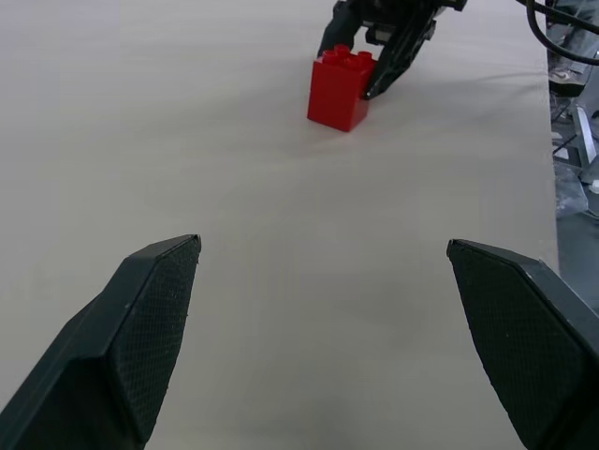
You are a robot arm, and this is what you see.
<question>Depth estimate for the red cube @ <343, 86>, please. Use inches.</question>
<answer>9.5in</answer>
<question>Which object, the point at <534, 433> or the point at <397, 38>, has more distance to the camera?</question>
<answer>The point at <397, 38></answer>
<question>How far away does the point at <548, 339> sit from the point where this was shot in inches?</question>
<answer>2.5in</answer>
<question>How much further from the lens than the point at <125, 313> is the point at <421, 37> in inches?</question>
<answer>7.8in</answer>
